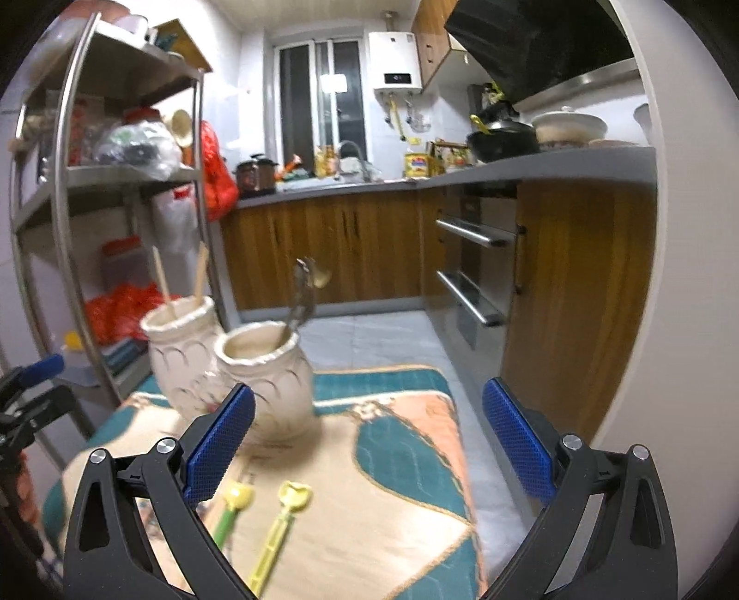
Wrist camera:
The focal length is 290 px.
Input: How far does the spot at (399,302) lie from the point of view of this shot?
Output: 1750 mm
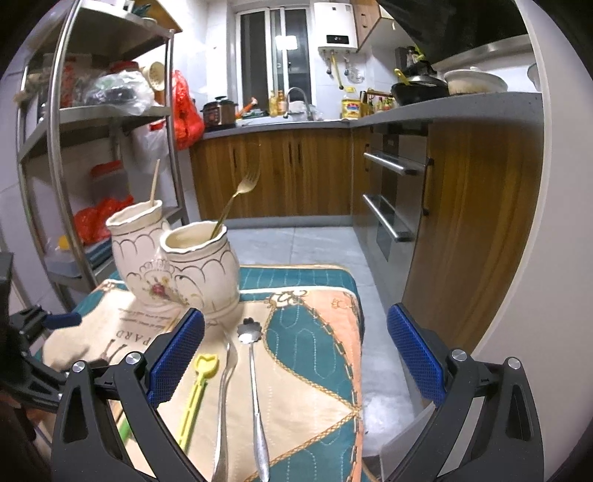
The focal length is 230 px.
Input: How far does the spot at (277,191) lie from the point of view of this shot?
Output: 1633 mm
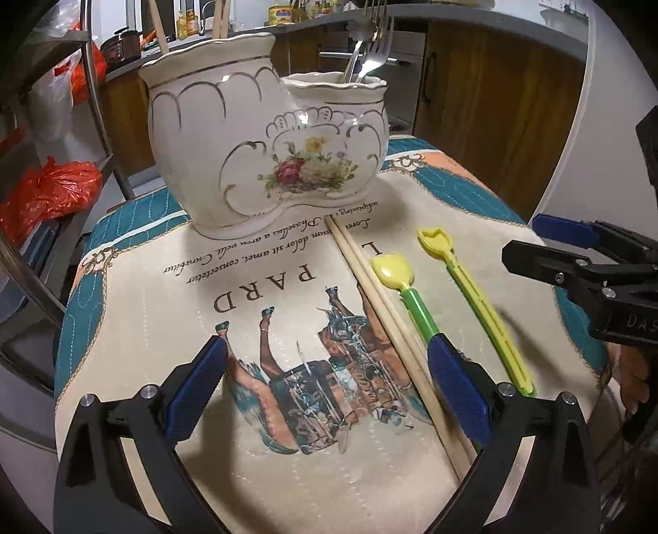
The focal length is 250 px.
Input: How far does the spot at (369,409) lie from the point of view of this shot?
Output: 102 mm
